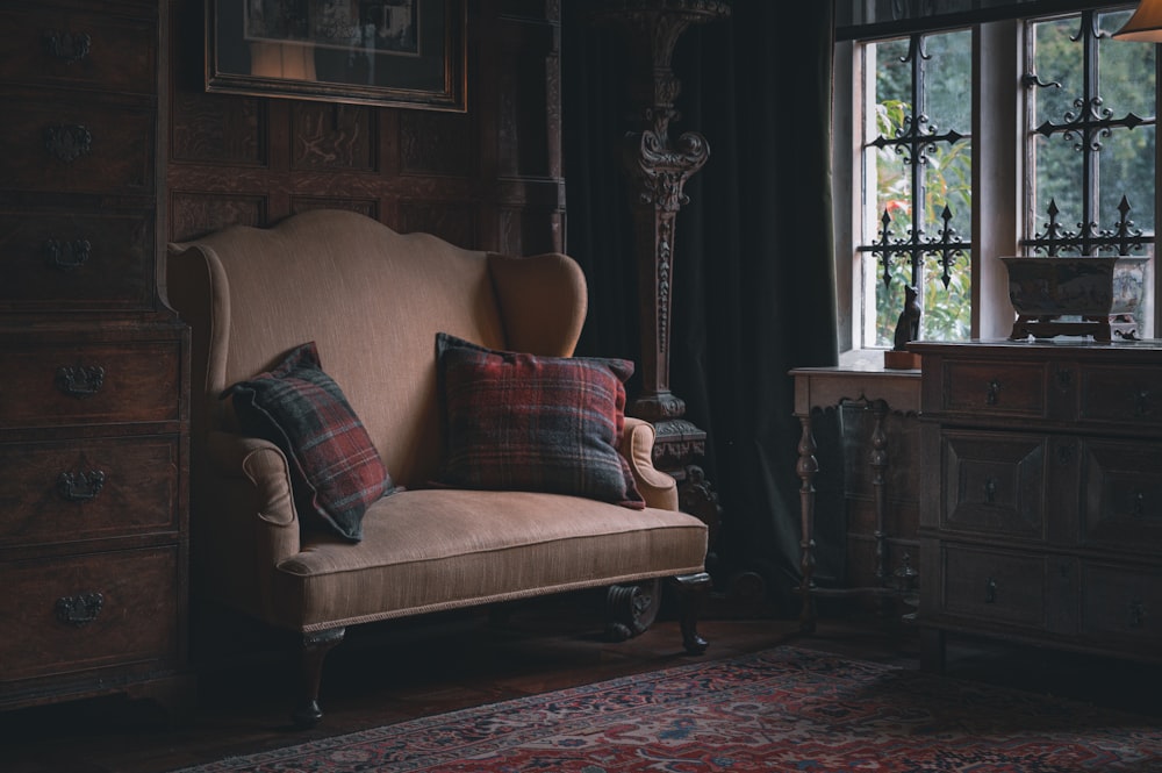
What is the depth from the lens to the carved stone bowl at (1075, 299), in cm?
359.0
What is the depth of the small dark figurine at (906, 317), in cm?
411.3
